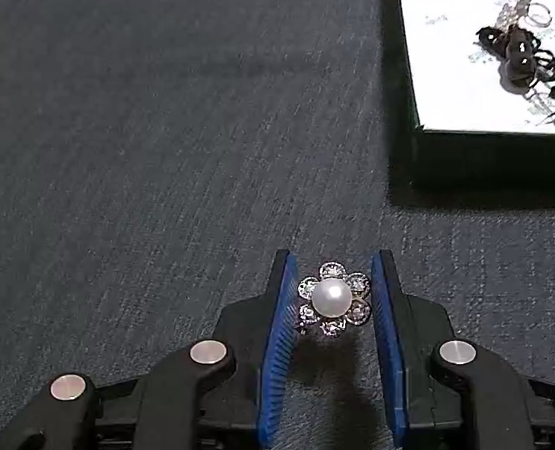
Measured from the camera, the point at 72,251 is 18.8 cm away.
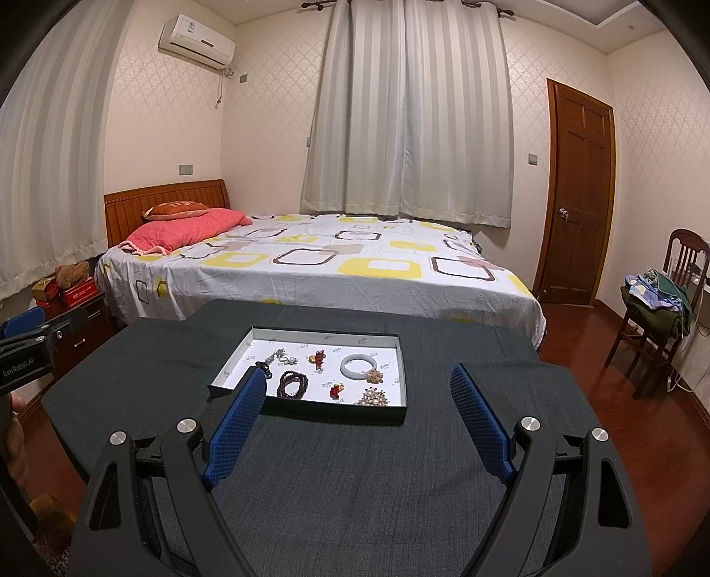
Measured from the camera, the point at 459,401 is 10.0 cm away.
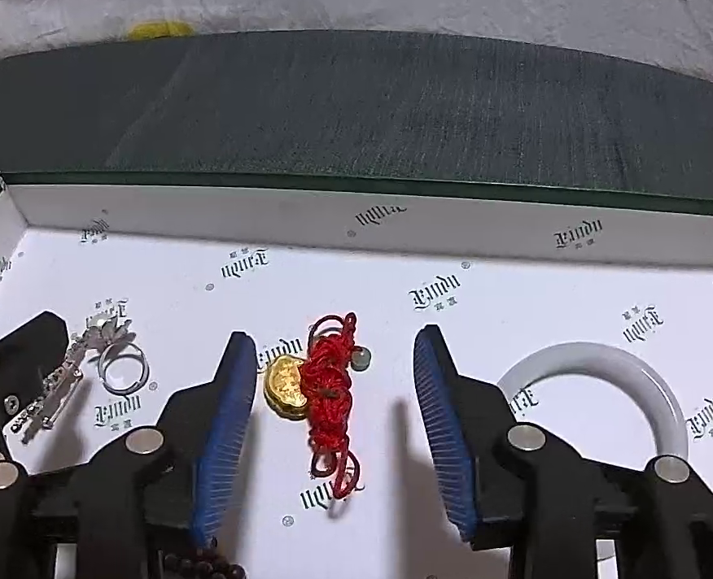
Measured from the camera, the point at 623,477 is 7.7 cm away.
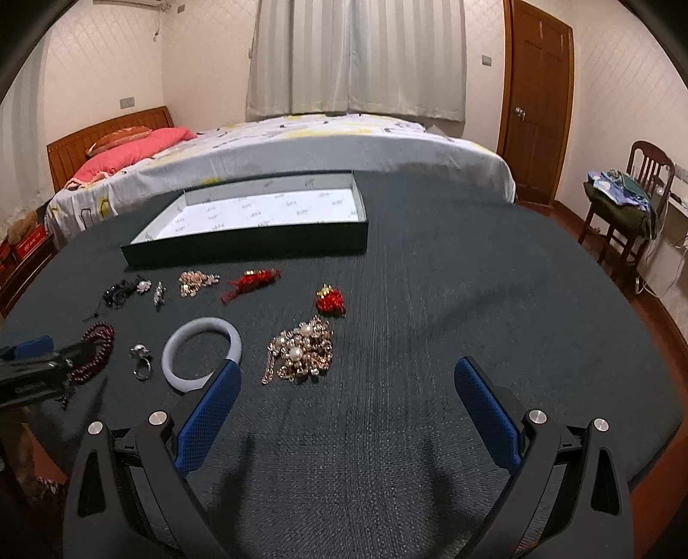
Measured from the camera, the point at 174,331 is 19.4 cm away.
